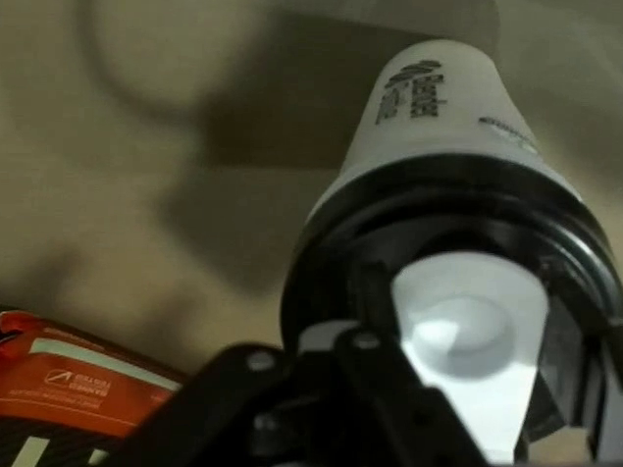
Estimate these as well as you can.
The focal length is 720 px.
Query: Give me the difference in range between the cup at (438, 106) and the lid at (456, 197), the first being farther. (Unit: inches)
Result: 2.6 inches.
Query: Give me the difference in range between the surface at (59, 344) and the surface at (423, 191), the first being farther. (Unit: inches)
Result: 10.7 inches.
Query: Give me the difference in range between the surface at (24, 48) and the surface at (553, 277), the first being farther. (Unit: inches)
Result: 9.1 inches.
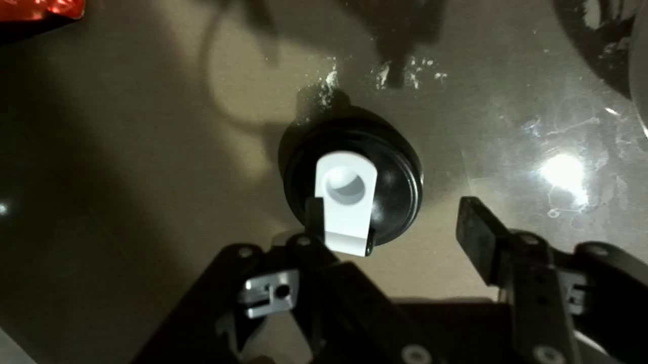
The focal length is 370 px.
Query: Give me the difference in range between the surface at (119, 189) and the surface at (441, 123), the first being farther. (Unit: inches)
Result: 3.8 inches.
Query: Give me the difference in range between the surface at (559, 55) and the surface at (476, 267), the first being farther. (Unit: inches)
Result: 2.0 inches.
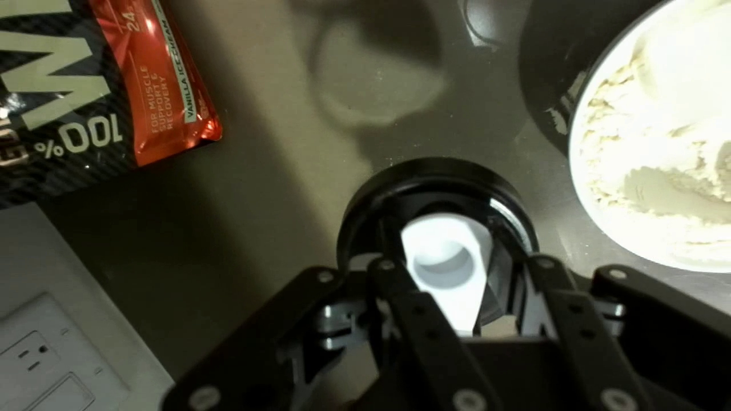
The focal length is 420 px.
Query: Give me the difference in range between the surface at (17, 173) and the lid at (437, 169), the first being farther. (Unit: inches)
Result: 3.2 inches.
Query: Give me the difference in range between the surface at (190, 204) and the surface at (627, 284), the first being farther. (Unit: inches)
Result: 13.7 inches.
